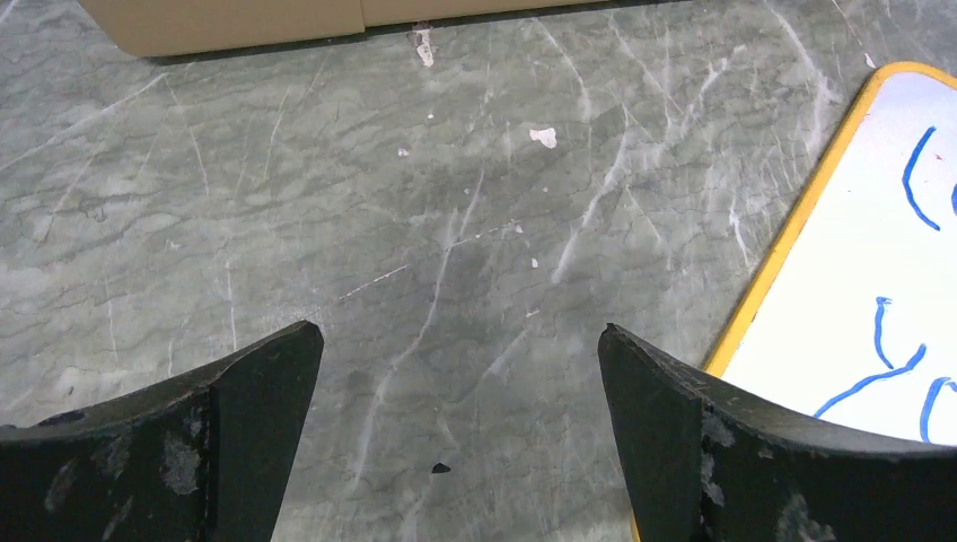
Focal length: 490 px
> Can you tell me the distance from the gripper's fingers to the whiteboard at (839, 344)? Reply in plain English.
The whiteboard lies roughly 15.3 centimetres from the fingertips.
